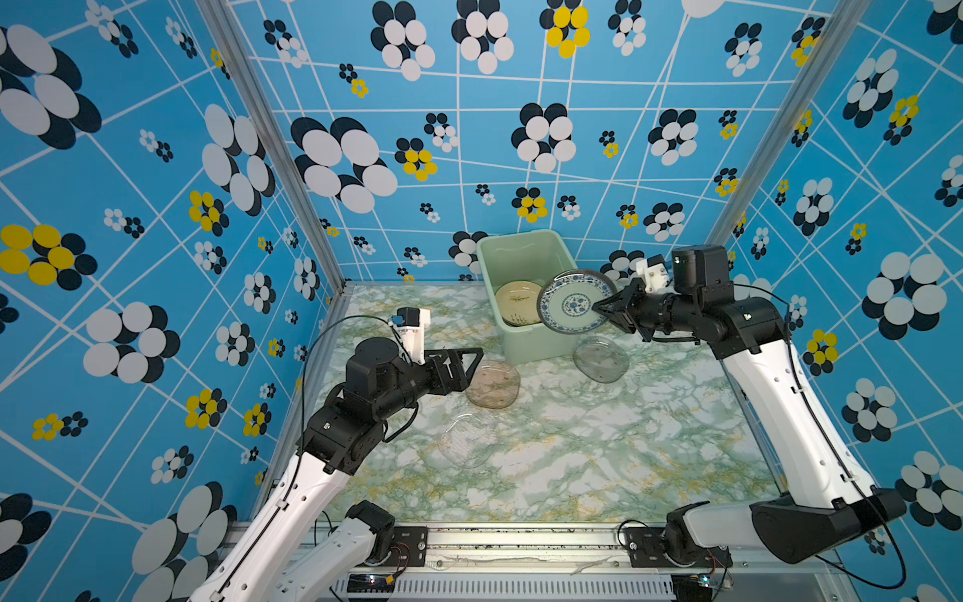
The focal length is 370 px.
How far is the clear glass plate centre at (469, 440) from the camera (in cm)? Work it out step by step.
Endpoints: (450, 459), (488, 421)
Physical size ≈ 12.4 cm
Apparent size = √((488 − 450)² + (459 − 421)²) = 54 px
Distance from the camera = focal length × physical size ÷ apparent size = 370 × 12.4 ÷ 54 = 85.0 cm
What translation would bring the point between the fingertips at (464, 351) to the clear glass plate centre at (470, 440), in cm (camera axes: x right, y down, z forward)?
-0.3, 23.6, 22.7
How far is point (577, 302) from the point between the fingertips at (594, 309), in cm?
3.6
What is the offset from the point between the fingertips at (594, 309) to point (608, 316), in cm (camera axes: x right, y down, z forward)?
0.9, 1.4, -5.7
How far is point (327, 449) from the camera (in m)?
0.46
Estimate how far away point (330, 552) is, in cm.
56.9
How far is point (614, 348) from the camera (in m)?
1.05
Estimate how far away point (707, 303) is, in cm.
49.9
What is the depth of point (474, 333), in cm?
110.1
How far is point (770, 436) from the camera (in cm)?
44.5
